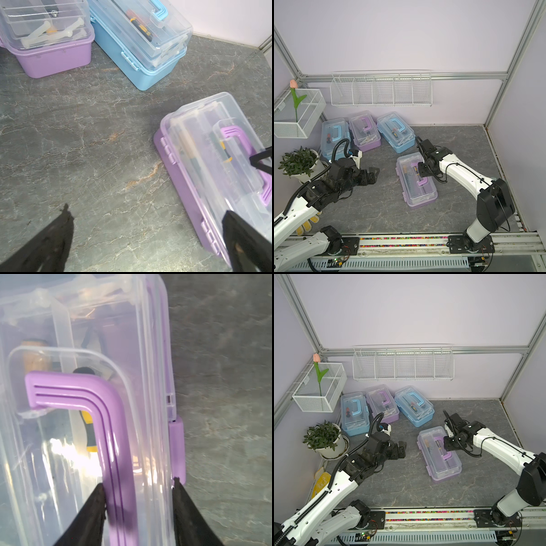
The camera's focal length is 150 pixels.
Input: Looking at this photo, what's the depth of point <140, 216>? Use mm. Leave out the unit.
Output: 296
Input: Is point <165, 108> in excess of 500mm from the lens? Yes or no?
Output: no
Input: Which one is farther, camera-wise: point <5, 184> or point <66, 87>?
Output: point <66, 87>
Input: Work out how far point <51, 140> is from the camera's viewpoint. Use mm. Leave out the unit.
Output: 302
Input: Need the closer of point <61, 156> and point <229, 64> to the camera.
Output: point <61, 156>
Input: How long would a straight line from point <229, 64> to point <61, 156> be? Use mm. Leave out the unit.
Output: 621
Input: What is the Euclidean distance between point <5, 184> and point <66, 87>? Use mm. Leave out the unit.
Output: 203
